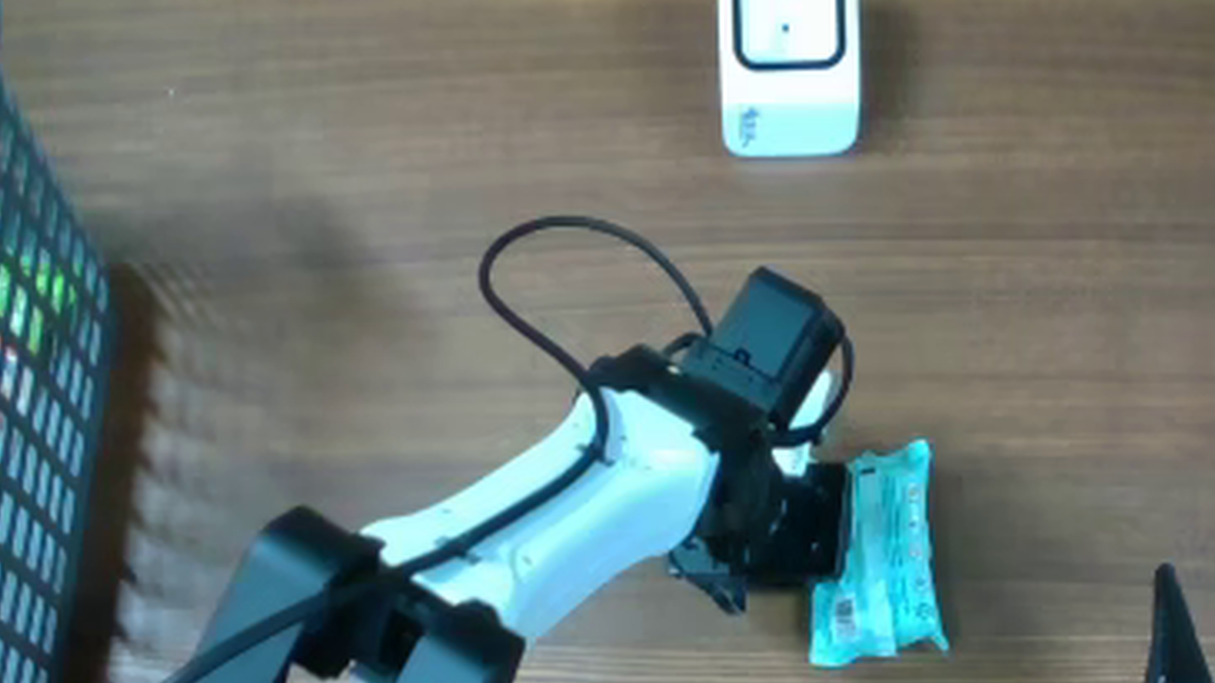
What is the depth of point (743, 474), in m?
0.663
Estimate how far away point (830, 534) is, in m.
0.808
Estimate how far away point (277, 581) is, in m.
0.478
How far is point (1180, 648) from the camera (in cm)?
70.1
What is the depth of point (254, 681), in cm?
48.0
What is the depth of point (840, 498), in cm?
81.2
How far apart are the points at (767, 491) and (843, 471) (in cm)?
6.6
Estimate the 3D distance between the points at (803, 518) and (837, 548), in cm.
2.6
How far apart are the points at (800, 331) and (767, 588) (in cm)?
16.8
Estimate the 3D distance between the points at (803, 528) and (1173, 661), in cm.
21.2
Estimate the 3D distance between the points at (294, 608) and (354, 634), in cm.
3.6
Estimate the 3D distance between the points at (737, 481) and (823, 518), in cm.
16.0
